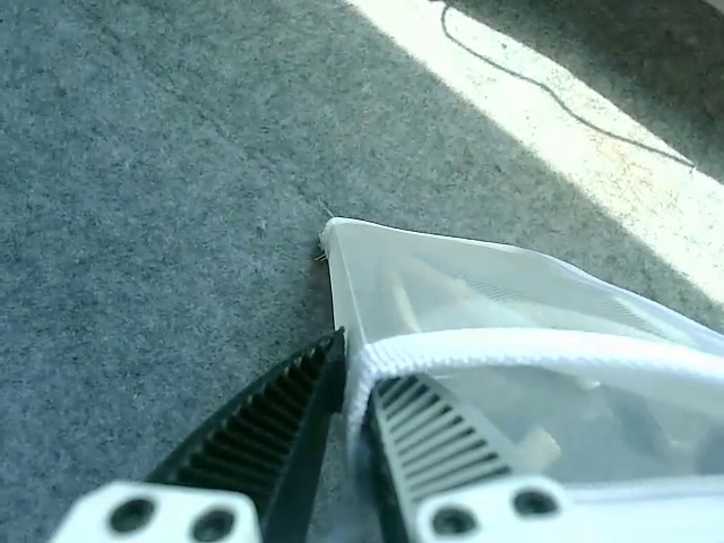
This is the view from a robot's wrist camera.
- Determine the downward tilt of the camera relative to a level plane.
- 76 degrees
